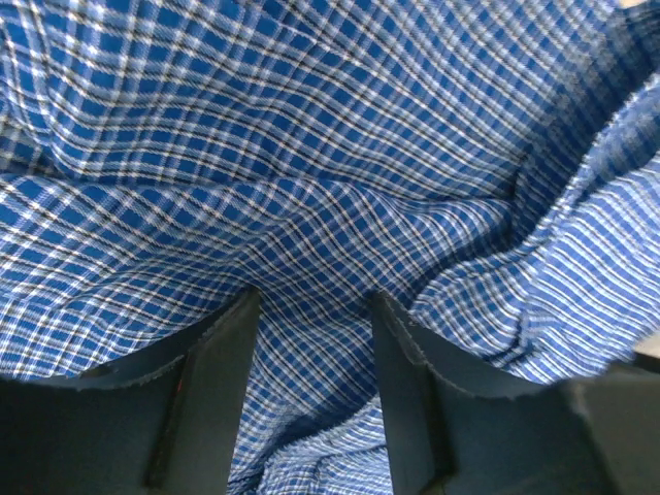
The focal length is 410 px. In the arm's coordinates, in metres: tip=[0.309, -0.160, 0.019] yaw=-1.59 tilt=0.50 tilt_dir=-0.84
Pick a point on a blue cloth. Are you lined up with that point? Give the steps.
Blue cloth: at (448, 155)
Where the gripper would land: (308, 290)
Error right in the image ≈ 0.054 m
Error up in the image ≈ 0.046 m
Image right, in the arm's axes = (cos(yaw), sin(yaw)) = (cos(-1.59), sin(-1.59)) = (-0.019, -1.000)
Image up, in the arm's axes = (-sin(yaw), cos(yaw)) = (1.000, -0.019)
Move = error right × image right + error up × image up = 0.054 × (-0.019, -1.000) + 0.046 × (1.000, -0.019) = (0.045, -0.055) m
Target = tip + move = (0.309, -0.160) + (0.045, -0.055) = (0.354, -0.215) m
Length of the move = √(0.045² + (-0.055)²) = 0.071 m
Lined up (within 0.02 m)? 0.071 ≥ 0.02, so no
